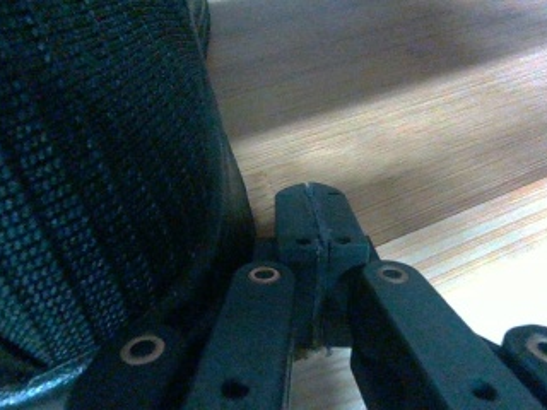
**Question:** Tell me if the spot at (356,77) is beyond 34 centimeters from the camera.
**Answer:** nope

**Question:** Which has the larger distance to the camera, the spot at (407,111) or the spot at (161,298)?
**Answer:** the spot at (407,111)

**Question:** Which is at a greater distance from the camera, the spot at (45,351) or the spot at (247,175)?
**Answer:** the spot at (247,175)

**Question:** Given 14 centimeters, is the spot at (141,193) nearer the camera than that?
**Answer:** yep

